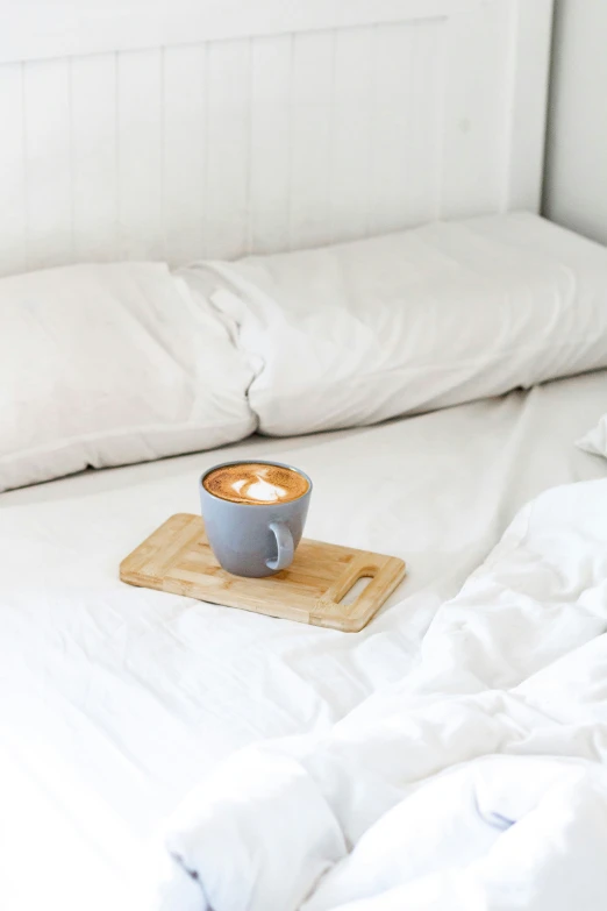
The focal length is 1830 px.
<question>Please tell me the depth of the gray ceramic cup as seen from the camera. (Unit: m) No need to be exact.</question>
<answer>~1.5 m</answer>
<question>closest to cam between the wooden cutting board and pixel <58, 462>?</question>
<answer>the wooden cutting board</answer>
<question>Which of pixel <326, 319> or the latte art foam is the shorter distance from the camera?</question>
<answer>the latte art foam</answer>
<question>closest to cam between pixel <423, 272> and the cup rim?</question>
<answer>the cup rim</answer>
